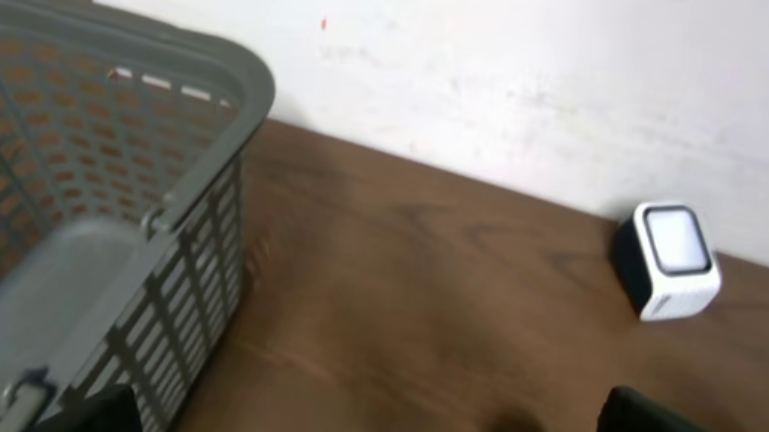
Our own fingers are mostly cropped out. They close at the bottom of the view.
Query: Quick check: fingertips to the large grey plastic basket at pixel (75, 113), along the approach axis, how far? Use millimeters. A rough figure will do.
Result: 358 millimeters
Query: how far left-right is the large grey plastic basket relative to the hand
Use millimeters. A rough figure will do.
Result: left 257 millimeters
